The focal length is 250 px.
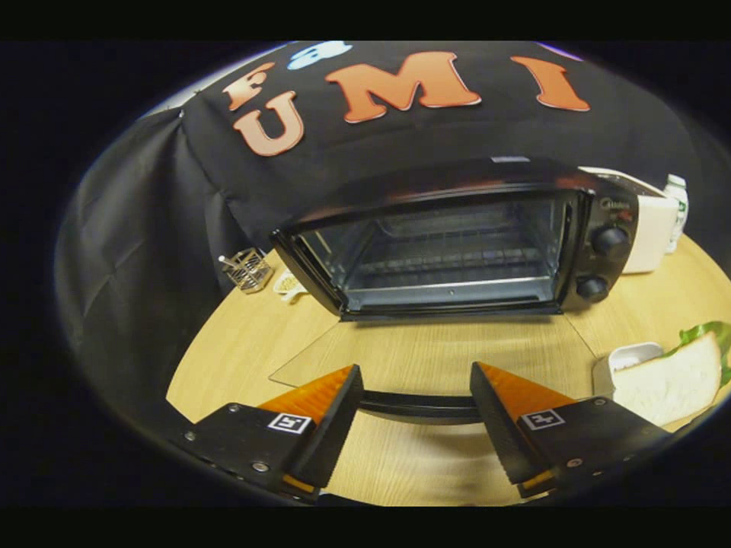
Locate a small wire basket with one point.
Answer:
[249, 268]

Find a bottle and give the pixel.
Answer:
(679,193)

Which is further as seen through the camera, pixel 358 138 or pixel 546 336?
pixel 358 138

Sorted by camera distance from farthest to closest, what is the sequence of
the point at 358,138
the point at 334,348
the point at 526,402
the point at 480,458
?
the point at 358,138, the point at 334,348, the point at 480,458, the point at 526,402

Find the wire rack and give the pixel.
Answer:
[447,255]

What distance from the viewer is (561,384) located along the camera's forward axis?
17.6 cm

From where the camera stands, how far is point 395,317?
0.338 m

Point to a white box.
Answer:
(652, 228)

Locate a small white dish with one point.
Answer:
(630, 356)

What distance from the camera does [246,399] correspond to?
0.348 metres

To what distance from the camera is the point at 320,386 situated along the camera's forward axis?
119 millimetres

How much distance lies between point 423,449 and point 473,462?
5.4 cm

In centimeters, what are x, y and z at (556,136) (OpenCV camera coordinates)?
(40.7, -37.9, 35.9)

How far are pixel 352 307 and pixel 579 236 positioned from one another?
312mm

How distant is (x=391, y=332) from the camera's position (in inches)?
13.69

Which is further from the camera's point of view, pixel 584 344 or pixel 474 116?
pixel 474 116

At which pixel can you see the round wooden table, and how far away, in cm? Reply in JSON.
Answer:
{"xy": [249, 350], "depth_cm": 45.6}

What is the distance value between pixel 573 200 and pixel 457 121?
442mm

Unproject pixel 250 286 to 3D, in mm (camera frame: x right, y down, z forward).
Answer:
(-331, 37, 662)

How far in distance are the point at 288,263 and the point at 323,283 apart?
5.8 centimetres

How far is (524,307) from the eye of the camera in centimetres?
24.8

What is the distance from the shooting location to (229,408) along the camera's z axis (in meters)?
0.081

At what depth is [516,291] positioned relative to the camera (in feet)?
0.868
